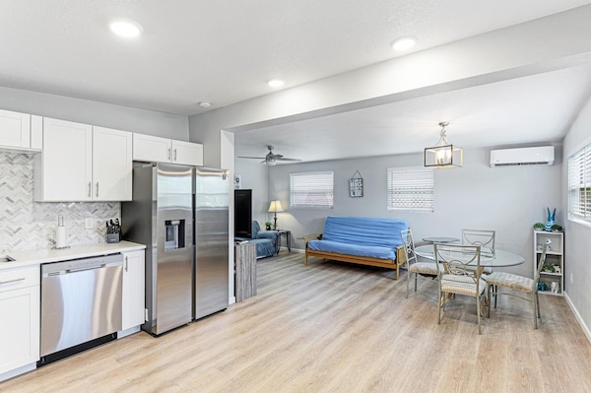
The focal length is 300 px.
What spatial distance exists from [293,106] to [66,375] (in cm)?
295

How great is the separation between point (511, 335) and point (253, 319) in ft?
8.94

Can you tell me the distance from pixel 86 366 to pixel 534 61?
3.91 m

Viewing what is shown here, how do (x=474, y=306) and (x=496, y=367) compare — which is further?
(x=474, y=306)

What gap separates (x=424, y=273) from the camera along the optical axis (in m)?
4.19

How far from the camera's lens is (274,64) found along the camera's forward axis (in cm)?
245

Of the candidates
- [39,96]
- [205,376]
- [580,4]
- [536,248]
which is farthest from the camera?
[536,248]

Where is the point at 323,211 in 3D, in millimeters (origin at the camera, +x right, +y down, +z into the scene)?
(714, 374, 7558)

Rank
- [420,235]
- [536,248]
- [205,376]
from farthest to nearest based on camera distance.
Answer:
1. [420,235]
2. [536,248]
3. [205,376]

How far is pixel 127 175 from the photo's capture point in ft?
10.7

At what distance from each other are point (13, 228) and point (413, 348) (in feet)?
12.7

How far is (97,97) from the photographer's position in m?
3.19

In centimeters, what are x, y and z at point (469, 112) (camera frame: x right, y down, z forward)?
(195, -94, 334)

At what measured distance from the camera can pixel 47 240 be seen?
301 cm

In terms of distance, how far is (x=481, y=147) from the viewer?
5.39m

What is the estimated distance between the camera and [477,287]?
3213 millimetres

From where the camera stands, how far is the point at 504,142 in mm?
4952

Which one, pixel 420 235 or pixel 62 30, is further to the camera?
pixel 420 235

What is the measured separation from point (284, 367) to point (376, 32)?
8.52ft

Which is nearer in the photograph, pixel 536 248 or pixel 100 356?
pixel 100 356

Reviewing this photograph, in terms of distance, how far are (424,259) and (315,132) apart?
3694 millimetres

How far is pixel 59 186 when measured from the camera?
9.29 feet

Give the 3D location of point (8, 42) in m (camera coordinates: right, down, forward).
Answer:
(-1.96, -1.05, 2.09)
